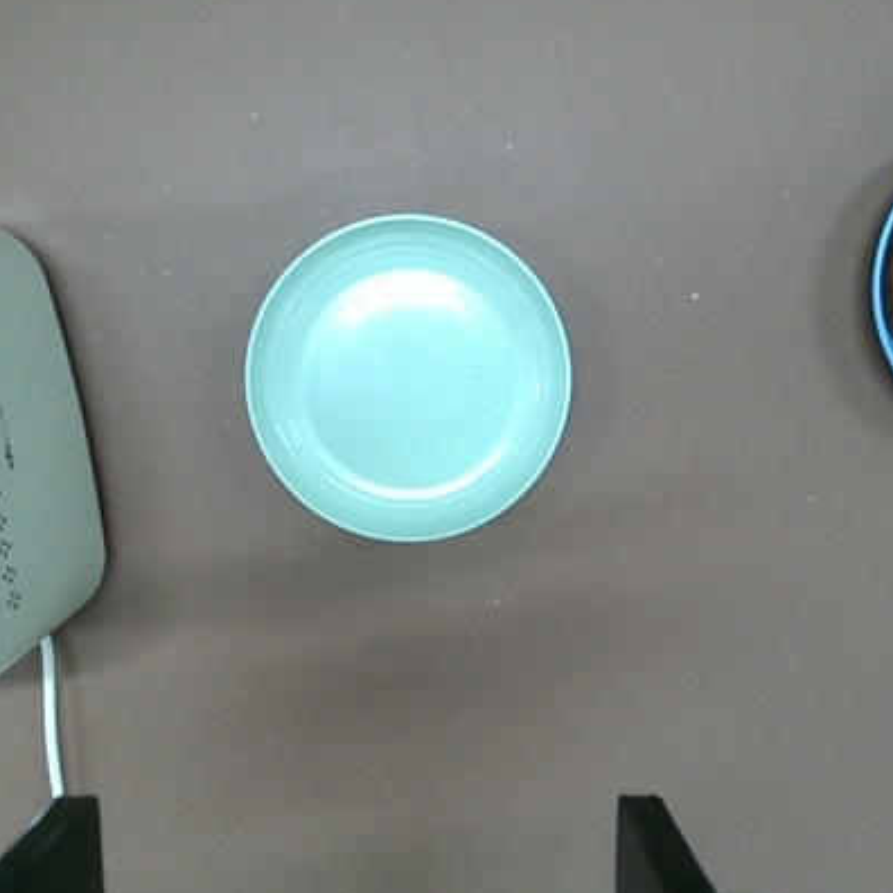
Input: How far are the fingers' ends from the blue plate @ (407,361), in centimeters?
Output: 41.1 cm
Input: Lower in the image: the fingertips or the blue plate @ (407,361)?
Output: the fingertips
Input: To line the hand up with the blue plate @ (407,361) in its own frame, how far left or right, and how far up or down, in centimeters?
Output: right by 0.3 cm, up by 10.4 cm
